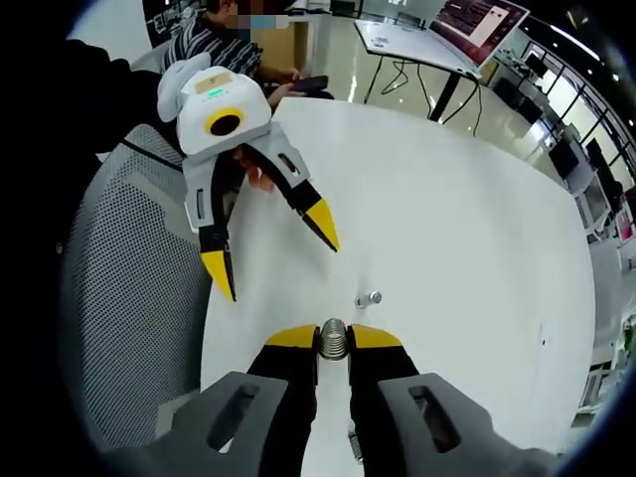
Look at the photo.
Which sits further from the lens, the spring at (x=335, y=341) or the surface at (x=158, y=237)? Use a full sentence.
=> As for the surface at (x=158, y=237) and the spring at (x=335, y=341), the farther away is the surface at (x=158, y=237).
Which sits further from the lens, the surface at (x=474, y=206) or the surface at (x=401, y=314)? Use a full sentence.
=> As for the surface at (x=401, y=314) and the surface at (x=474, y=206), the farther away is the surface at (x=474, y=206).
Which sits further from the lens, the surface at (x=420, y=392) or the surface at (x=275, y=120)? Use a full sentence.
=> As for the surface at (x=275, y=120) and the surface at (x=420, y=392), the farther away is the surface at (x=275, y=120).
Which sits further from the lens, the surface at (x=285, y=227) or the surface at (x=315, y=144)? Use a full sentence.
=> As for the surface at (x=315, y=144) and the surface at (x=285, y=227), the farther away is the surface at (x=315, y=144).
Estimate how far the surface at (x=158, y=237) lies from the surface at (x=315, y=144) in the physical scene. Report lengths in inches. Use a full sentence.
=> The Euclidean distance from the surface at (x=315, y=144) to the surface at (x=158, y=237) measures 10.6 inches.
